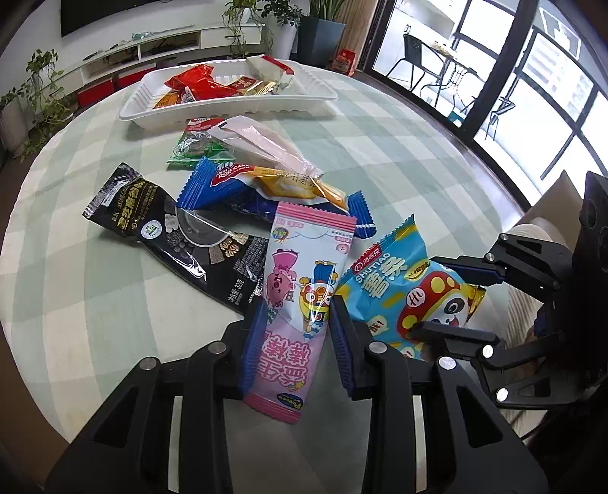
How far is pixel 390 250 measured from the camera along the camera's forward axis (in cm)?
13.3

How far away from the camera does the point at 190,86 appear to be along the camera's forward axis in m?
0.213

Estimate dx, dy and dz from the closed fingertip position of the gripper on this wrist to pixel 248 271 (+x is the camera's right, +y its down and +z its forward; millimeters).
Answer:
(-28, -18, 5)

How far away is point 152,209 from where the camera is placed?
138mm

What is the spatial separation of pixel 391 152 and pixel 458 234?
131 mm

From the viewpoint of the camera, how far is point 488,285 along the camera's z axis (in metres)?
0.126

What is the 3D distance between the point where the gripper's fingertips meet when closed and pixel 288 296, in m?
0.012

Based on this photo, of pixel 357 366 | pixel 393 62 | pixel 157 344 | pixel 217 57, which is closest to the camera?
pixel 357 366

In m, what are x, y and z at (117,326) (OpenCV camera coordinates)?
(-0.111, 0.052, 0.108)

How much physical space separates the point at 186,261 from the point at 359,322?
0.105 metres

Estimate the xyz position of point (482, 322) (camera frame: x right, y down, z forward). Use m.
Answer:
(0.173, 0.074, 0.158)

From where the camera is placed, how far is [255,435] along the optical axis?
0.096 meters

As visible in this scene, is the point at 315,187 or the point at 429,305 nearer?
the point at 429,305

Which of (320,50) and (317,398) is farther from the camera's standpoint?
(320,50)

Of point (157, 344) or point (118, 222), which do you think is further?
point (118, 222)

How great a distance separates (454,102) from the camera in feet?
6.518

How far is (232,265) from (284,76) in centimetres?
26.2

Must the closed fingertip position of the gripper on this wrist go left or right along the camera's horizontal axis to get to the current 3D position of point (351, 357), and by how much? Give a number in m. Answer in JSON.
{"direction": "right", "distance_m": 0.020}

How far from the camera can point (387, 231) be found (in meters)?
0.190

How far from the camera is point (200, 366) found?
6.6 cm

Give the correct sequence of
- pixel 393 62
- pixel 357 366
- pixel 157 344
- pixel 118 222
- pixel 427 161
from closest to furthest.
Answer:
pixel 357 366
pixel 157 344
pixel 118 222
pixel 427 161
pixel 393 62

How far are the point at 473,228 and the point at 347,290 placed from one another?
208 millimetres

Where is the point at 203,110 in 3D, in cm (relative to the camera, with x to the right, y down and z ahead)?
(-10.4, -14.7, 21.8)

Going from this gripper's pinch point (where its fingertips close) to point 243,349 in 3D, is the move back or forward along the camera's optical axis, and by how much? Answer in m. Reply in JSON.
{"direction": "back", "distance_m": 0.052}

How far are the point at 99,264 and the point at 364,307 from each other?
182 millimetres

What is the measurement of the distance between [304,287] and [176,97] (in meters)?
0.293

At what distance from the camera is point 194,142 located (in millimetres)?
197
